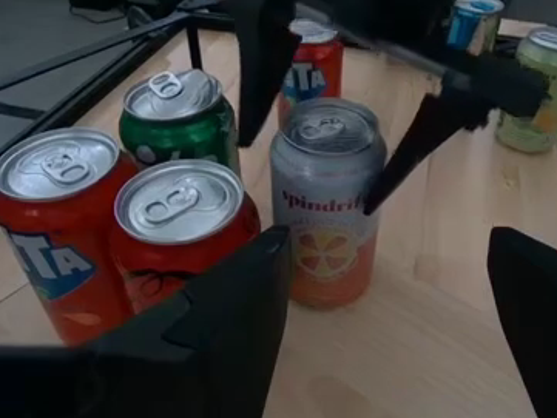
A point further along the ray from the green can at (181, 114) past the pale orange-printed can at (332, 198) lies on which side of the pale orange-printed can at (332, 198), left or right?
right

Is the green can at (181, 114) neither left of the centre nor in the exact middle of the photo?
no

